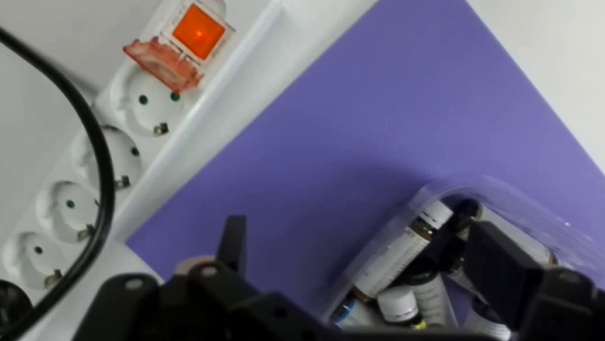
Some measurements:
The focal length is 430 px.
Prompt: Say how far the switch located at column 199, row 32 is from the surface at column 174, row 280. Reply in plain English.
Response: Best guess: 15.7 centimeters.

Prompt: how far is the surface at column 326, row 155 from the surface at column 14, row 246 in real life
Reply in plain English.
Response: 21.0 centimeters or so.

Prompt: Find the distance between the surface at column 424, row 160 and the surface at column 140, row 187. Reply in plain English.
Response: Approximately 17.3 centimeters.

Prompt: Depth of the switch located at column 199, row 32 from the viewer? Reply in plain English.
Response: That's 23.2 centimeters.

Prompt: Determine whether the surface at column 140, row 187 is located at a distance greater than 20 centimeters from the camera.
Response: yes

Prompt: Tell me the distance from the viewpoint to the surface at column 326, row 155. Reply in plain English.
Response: I'd estimate 27.2 centimeters.

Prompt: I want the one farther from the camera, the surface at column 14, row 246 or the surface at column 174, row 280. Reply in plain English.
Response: It's the surface at column 14, row 246.

